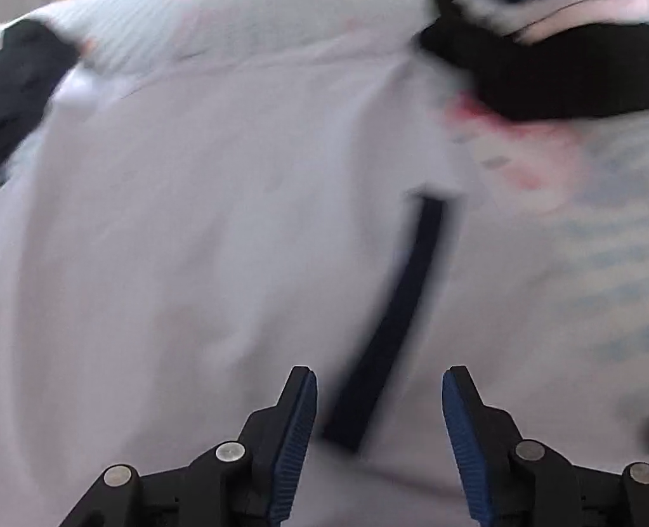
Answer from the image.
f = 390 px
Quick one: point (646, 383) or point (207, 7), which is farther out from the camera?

point (207, 7)

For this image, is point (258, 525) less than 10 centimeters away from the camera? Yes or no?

Yes

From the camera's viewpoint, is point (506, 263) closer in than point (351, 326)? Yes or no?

No

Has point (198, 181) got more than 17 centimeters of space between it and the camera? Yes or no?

Yes

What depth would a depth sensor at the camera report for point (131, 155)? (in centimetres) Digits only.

25.1

